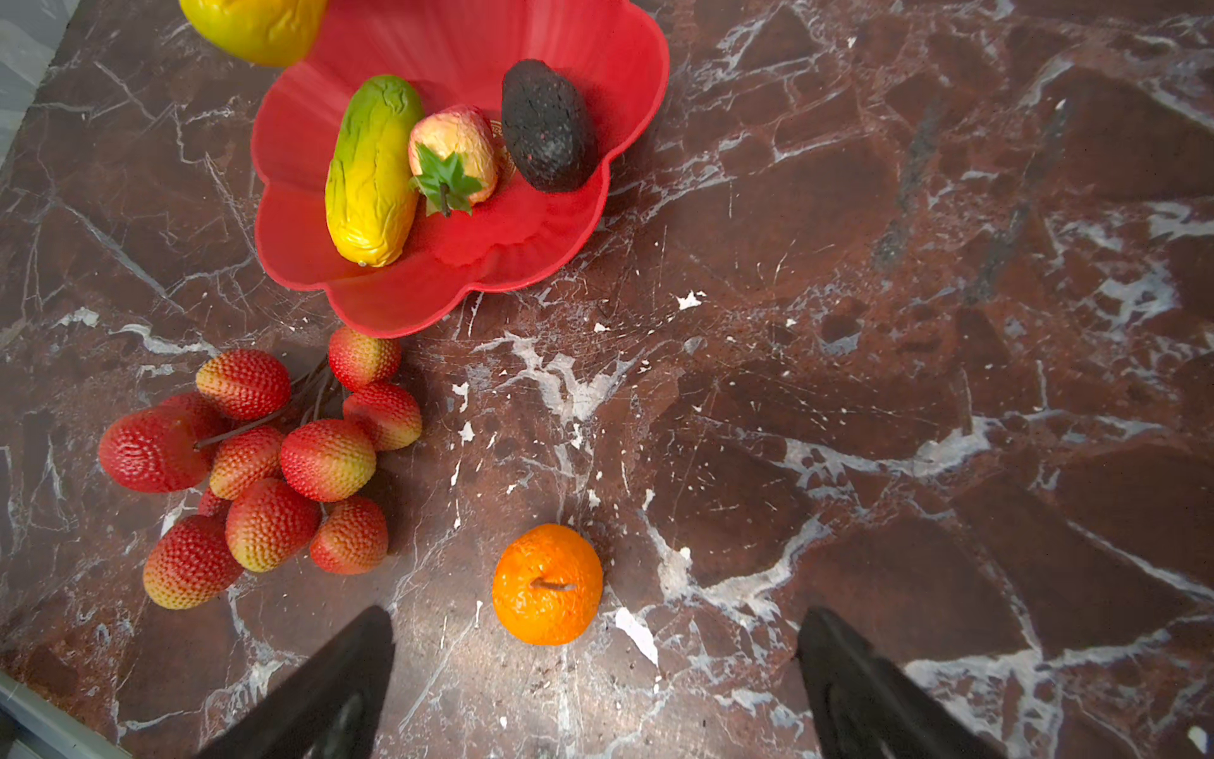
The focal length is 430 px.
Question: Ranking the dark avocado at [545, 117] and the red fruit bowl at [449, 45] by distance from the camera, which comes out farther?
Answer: the red fruit bowl

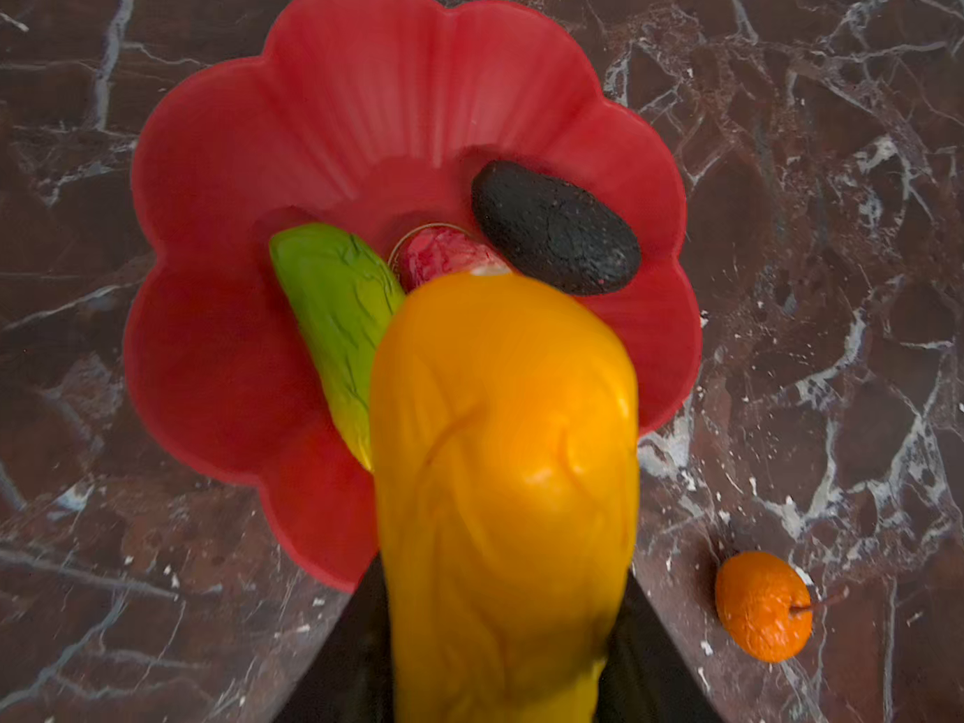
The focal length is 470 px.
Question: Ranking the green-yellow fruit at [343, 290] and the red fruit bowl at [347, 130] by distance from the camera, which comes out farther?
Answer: the red fruit bowl

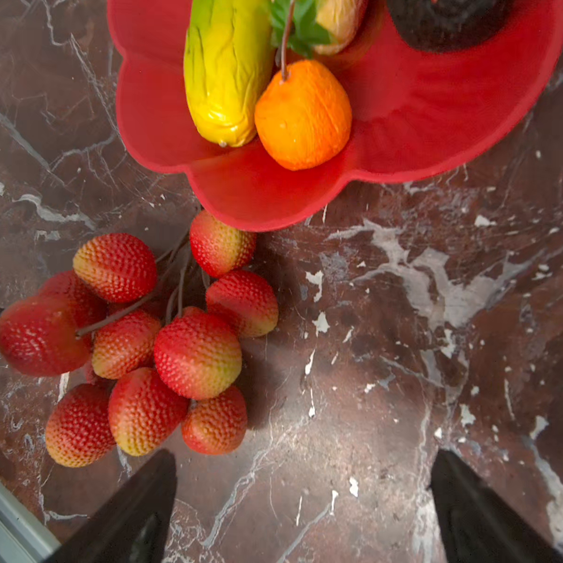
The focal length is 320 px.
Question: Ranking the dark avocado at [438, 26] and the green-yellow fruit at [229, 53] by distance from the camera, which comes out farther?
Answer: the green-yellow fruit

